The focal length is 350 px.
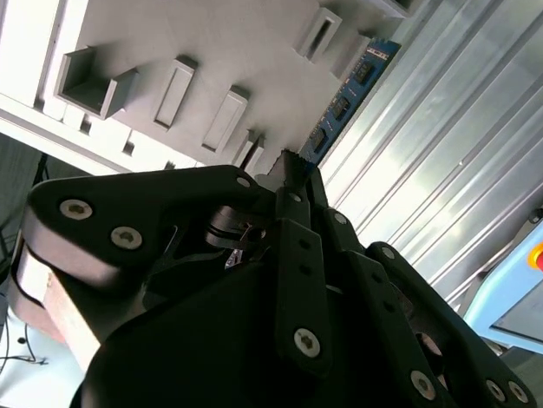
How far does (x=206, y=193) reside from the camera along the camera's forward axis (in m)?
0.103

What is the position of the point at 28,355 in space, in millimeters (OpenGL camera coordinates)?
(-1089, -677, -1527)

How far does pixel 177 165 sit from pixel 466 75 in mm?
263

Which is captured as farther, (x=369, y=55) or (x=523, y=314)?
(x=523, y=314)

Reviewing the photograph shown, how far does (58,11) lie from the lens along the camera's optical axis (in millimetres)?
254

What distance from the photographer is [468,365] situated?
0.089 m

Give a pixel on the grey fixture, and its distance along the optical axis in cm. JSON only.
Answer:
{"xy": [212, 48], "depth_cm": 26.3}

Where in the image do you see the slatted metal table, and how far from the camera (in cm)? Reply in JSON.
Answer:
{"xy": [447, 169], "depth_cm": 32.5}

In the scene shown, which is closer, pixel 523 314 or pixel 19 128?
pixel 19 128

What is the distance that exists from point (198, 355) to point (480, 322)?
40.9 cm

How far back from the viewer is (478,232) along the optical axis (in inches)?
14.26

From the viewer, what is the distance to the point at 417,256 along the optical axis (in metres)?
0.380

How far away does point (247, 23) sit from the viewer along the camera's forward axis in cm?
25.4

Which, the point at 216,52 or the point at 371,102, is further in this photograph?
the point at 371,102

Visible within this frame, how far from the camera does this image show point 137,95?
0.280m

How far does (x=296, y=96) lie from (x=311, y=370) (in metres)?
0.250

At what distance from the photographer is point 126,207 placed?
0.083m

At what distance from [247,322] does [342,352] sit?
0.023m

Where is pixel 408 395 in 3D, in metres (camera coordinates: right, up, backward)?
(0.026, -0.036, -0.064)
